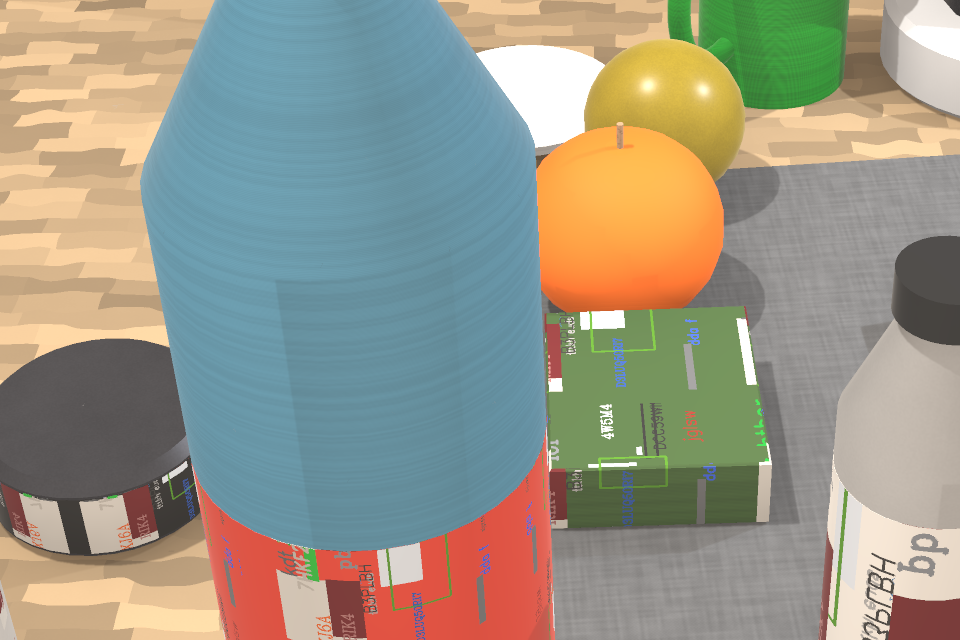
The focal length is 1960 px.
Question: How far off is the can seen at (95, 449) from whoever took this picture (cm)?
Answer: approximately 66.7 cm

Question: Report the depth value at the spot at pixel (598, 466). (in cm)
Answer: approximately 65.4 cm

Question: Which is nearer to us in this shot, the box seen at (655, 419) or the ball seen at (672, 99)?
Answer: the box

